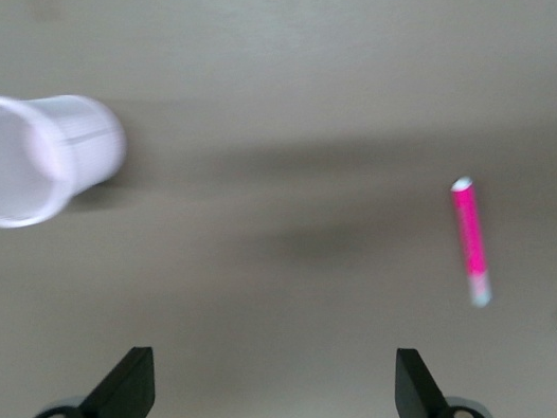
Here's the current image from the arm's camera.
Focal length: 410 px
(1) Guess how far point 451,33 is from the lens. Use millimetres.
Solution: 328 mm
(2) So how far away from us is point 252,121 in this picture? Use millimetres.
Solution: 359 mm
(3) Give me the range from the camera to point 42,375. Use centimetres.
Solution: 46.5 cm
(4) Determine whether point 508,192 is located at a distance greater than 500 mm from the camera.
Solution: no
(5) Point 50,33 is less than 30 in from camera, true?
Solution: yes
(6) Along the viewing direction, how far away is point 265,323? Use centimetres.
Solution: 43.1 cm
